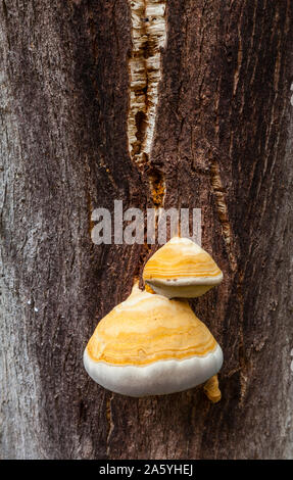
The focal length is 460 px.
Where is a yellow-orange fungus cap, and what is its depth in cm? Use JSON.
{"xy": [149, 332], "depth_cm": 49.1}
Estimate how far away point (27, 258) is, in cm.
62.9
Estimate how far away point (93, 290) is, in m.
0.614
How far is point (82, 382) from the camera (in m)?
0.629
